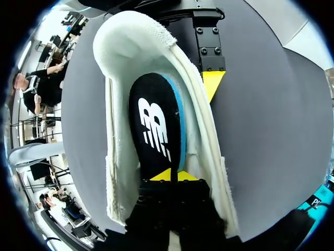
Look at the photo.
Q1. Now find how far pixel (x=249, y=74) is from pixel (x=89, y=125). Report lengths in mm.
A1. ~313 millimeters

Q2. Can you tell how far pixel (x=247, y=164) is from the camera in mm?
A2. ~125 millimeters

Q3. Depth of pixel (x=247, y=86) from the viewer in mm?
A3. ~118 millimeters

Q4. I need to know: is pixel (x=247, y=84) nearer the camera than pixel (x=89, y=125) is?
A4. yes

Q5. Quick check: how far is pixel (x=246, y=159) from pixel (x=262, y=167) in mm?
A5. ~36 millimeters

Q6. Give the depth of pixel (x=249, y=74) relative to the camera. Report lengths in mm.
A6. ~116 millimeters

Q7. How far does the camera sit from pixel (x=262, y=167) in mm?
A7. ~119 millimeters

